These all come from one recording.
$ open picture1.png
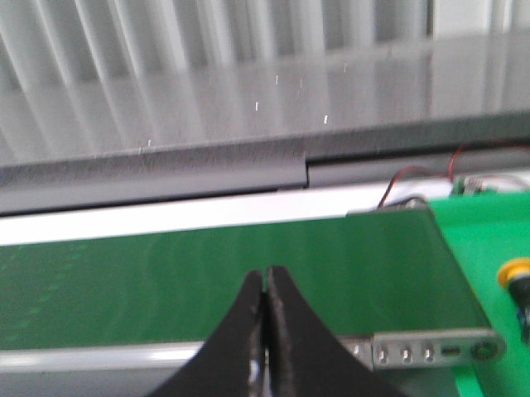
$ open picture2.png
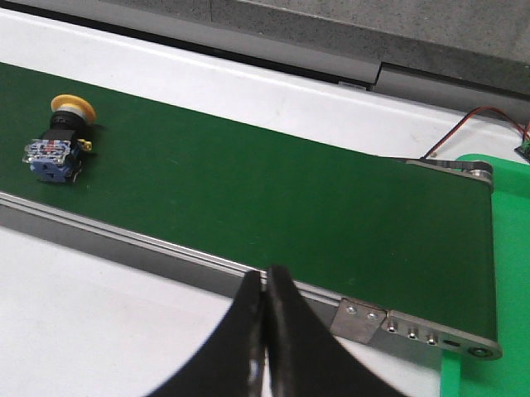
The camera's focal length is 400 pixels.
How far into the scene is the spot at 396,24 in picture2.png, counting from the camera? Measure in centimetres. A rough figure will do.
45
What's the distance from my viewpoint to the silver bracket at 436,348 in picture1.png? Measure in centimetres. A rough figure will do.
25
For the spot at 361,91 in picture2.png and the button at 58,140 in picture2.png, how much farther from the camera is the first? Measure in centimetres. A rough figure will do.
20
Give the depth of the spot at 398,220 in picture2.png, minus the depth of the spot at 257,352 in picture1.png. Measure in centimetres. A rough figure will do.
25
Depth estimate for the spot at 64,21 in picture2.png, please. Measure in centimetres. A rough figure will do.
60
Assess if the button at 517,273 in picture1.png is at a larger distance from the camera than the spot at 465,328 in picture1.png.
yes
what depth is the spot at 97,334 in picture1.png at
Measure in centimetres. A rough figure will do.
31
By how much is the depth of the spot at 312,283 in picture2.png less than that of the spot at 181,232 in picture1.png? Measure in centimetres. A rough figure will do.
11
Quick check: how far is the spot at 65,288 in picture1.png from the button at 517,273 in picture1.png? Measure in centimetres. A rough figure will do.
38
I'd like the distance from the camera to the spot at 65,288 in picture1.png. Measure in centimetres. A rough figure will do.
36
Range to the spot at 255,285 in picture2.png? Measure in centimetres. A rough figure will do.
10
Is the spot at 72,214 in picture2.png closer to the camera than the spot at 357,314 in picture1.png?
no
